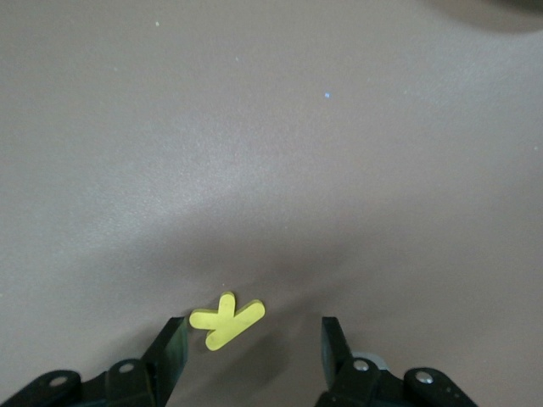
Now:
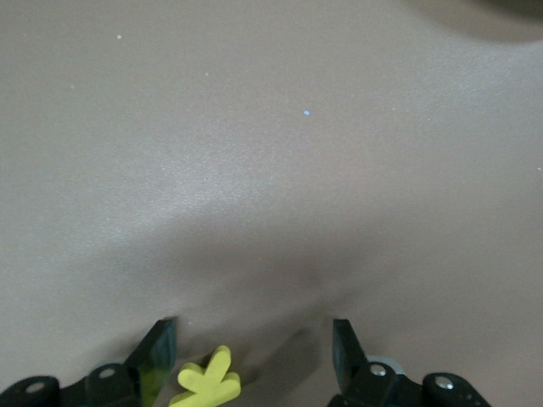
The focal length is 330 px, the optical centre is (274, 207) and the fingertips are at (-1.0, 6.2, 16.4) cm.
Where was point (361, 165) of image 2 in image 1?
[375, 144]
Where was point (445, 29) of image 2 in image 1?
[452, 19]
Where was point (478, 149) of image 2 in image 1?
[481, 131]
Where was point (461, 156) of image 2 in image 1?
[465, 137]
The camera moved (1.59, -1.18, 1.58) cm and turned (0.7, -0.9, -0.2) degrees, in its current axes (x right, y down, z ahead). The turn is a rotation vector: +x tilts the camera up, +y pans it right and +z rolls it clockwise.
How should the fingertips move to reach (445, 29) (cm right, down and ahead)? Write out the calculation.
In image 1: (452, 19)
Lens distortion: small
Corrected for the turn = (452, 19) rotated by (-0.7, 0.9, 0.2) degrees = (458, 23)
Parallax in x = 458 − 445 = 13 px
Pixels from centre = 458 − 274 = 184 px
Depth = (focal length × move right − pixels from centre × move ahead) / parallax = (330 × 1.59 − 184 × 1.58) / 13 = (524.7 − 290.72) / 13 = 233.98 / 13 = 18.0 cm
Right of the camera ≈ 9.5 cm
Down from the camera ≈ -9.8 cm
Offset = (right, down, depth) − fingertips = (9.5, -9.8, 18.0) − (-1.0, 6.2, 16.4) = (10.5, -16.0, 1.6) cm
Between the fingers? no
